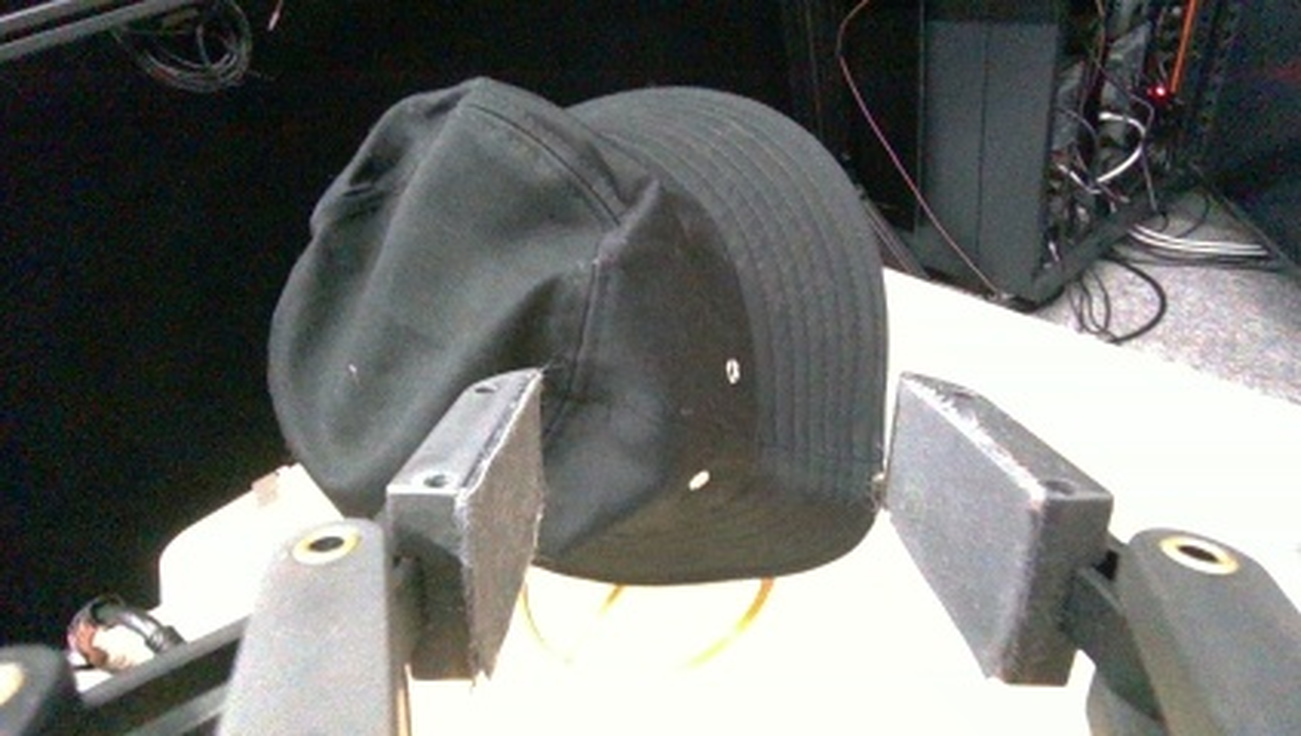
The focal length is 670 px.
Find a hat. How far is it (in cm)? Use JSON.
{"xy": [621, 240], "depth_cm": 21.5}
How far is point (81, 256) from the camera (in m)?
0.936
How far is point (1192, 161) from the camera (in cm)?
150.5
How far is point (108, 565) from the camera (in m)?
1.152
